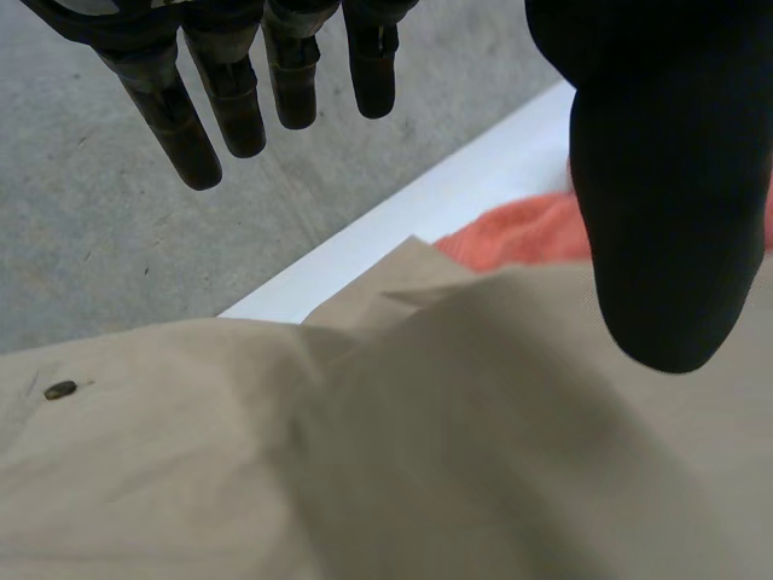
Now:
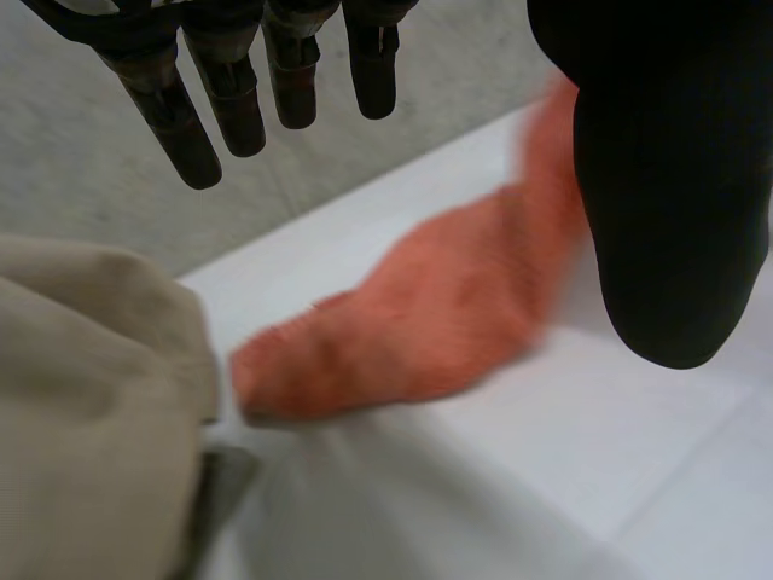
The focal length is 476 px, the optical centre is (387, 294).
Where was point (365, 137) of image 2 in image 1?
[371, 162]
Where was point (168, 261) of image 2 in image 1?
[207, 301]
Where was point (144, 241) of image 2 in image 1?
[184, 286]
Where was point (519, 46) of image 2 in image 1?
[510, 51]
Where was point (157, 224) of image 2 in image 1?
[194, 270]
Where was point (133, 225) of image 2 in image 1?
[173, 274]
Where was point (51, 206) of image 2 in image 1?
[103, 267]
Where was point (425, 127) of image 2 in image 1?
[427, 143]
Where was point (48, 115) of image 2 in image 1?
[92, 190]
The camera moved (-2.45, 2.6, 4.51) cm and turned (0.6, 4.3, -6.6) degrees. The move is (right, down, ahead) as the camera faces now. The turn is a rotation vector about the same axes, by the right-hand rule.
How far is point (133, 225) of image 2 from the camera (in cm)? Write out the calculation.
Match in image 1: (173, 274)
Lens distortion: small
With the camera's turn undone = (173, 274) rotated by (-0.6, -4.3, 6.6) degrees = (132, 251)
Shift in y = 251 - 225 = 26 px
Pixels from centre = 251 - 294 = -43 px
Depth = (focal length * move down - pixels from centre * move ahead) / shift = (476 * 2.6 - (-43) * 4.51) / 26 = (1237.6 - (-193.93)) / 26 = 1431.53 / 26 = 55.1 cm
